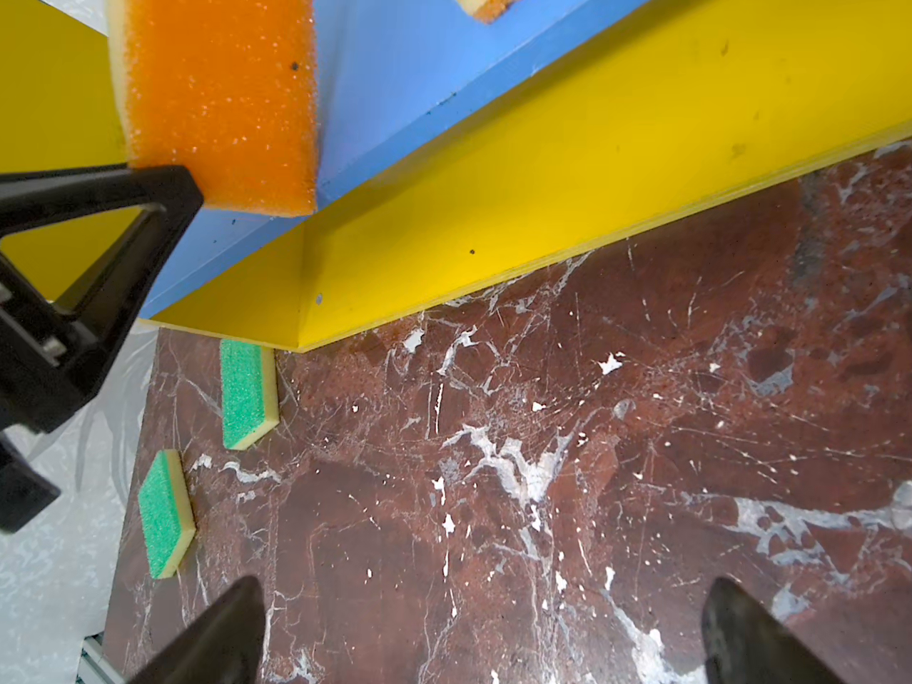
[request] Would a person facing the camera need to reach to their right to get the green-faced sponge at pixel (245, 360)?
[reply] Yes
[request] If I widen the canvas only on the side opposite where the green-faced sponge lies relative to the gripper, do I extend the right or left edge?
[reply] Right
